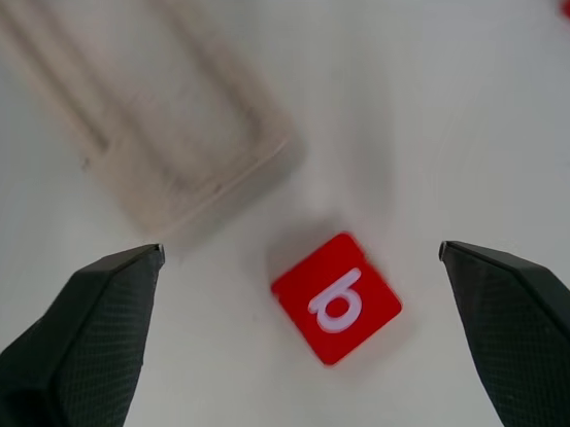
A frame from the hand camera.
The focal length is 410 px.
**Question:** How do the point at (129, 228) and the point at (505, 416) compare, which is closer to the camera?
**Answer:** The point at (505, 416).

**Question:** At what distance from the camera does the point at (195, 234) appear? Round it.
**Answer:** 14 cm.

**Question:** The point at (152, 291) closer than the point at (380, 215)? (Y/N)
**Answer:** Y.

